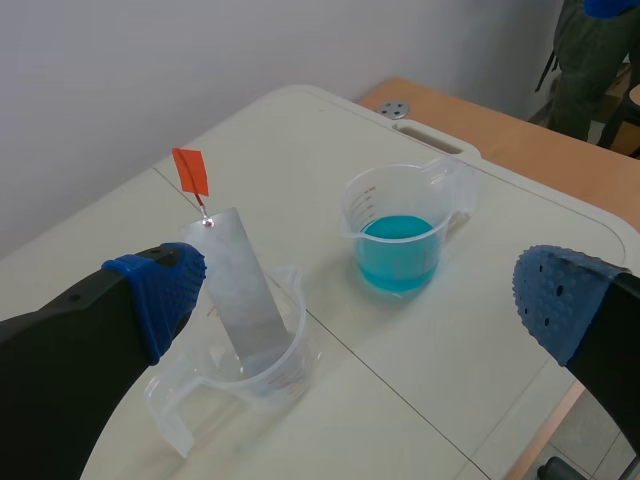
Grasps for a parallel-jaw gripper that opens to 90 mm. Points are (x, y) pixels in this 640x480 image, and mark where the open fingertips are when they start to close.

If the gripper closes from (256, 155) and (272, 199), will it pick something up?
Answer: No

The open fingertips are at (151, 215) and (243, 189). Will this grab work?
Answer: No

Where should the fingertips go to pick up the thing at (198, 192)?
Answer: [[165, 198], [229, 170]]

